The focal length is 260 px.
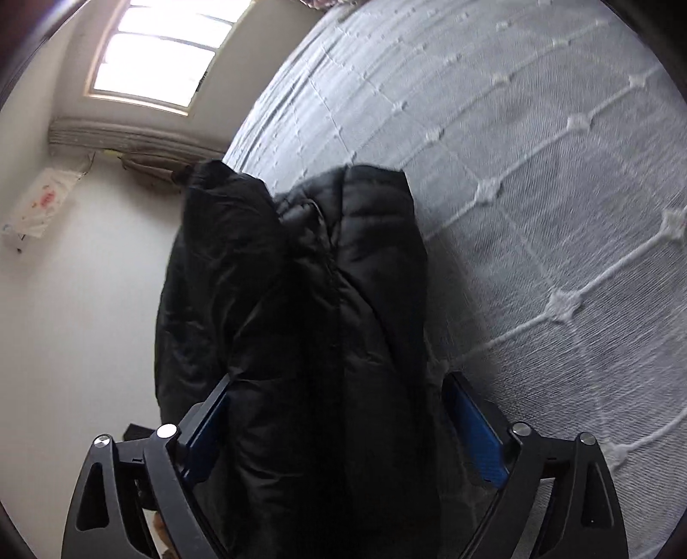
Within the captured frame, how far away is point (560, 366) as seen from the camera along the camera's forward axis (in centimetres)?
8.6

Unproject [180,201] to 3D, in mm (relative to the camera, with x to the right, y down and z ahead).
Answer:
(-1483, -923, 1963)

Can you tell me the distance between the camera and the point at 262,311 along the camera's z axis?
10.1cm

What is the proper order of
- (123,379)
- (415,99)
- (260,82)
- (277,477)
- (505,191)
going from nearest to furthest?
1. (277,477)
2. (505,191)
3. (415,99)
4. (123,379)
5. (260,82)

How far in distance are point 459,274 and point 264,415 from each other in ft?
0.382

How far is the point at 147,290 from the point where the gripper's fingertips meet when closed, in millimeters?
1949

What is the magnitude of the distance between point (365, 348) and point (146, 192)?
264.7 centimetres

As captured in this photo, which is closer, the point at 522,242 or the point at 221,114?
the point at 522,242

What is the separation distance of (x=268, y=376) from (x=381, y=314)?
0.050m

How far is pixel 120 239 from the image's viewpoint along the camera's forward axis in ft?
4.811

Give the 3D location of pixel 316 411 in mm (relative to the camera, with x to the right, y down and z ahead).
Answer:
(-11, 42, 99)

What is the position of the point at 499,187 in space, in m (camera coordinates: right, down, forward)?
(0.083, -0.062, 0.115)

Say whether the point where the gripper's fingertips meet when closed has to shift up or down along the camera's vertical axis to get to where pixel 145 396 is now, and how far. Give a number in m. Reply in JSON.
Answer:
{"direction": "down", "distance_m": 0.512}

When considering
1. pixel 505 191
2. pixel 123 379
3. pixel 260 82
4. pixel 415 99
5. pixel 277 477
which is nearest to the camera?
pixel 277 477

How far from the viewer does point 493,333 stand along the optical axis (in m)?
0.115

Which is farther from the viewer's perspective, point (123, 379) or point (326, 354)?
point (123, 379)

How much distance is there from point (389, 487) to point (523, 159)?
0.548ft

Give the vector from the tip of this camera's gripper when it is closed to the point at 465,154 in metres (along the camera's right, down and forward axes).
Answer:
(0.073, -0.128, 0.004)

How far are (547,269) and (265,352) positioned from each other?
5.01 inches

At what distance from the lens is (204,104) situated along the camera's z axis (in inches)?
63.23

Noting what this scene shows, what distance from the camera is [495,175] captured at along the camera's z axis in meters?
0.117

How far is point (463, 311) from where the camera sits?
0.130m

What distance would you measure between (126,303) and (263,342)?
74.67 inches

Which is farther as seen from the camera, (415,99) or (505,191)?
(415,99)

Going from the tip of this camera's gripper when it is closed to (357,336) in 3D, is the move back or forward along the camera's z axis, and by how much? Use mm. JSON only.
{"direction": "back", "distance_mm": 27}

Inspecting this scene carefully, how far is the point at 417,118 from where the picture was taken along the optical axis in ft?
0.538

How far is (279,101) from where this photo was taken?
45.3 centimetres
